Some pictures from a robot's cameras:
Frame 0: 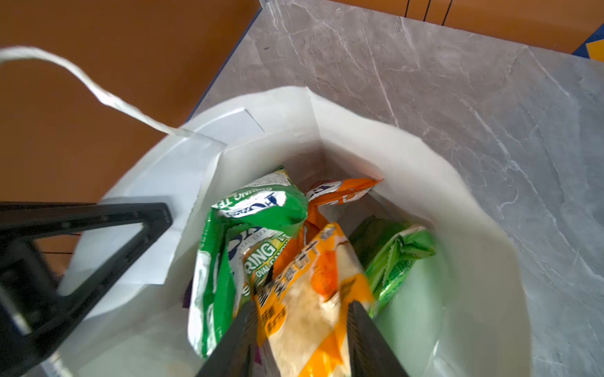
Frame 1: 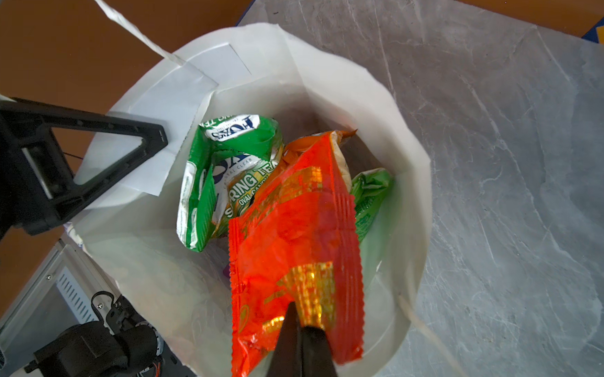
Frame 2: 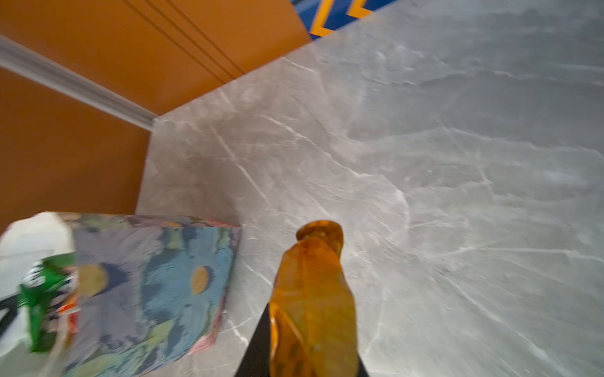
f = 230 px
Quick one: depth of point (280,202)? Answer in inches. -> About 17.3 inches.
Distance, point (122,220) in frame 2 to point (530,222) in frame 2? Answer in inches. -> Around 18.5 inches.
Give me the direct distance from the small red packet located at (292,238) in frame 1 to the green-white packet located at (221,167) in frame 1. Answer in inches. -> Roughly 4.3 inches.
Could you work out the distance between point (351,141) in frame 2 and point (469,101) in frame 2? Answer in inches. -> Straight line: 6.7 inches.
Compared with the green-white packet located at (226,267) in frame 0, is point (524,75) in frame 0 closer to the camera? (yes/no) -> No.
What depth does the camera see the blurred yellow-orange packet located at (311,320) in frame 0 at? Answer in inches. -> I'd estimate 5.2 inches.
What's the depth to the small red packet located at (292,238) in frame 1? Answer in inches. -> It's about 3.6 inches away.
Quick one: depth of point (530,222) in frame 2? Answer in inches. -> About 10.2 inches.
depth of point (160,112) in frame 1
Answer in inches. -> Around 6.5 inches.
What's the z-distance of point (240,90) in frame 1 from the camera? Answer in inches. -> Looks like 7.3 inches.
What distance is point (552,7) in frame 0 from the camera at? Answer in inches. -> Point (552,7) in frame 0 sits about 13.6 inches away.
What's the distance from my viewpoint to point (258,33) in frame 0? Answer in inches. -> Point (258,33) in frame 0 sits about 20.4 inches away.
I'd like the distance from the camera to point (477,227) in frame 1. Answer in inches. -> 13.1 inches from the camera.
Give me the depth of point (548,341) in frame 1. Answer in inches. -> Point (548,341) in frame 1 sits about 11.4 inches away.
